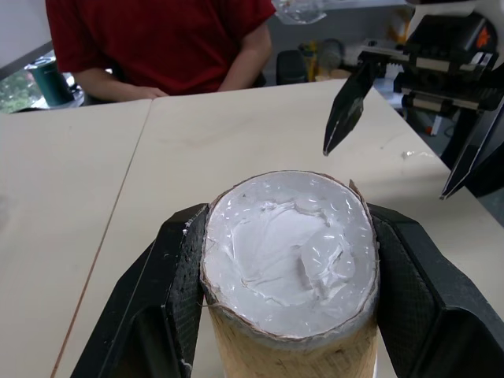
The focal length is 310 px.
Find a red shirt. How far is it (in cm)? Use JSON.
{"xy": [176, 46], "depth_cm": 80.7}
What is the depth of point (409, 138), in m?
0.41
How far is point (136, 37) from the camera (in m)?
0.79
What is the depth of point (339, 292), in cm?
7.4
